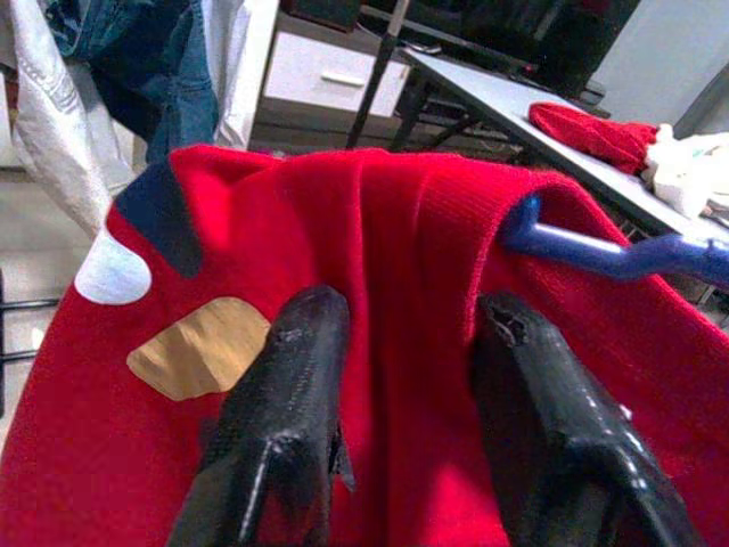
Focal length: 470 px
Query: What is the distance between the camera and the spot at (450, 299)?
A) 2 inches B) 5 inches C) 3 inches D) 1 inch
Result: C
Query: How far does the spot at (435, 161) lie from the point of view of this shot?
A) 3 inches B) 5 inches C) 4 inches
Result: C
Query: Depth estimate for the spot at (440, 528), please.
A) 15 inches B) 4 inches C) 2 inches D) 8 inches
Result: B
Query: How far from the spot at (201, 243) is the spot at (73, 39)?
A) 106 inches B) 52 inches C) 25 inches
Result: C
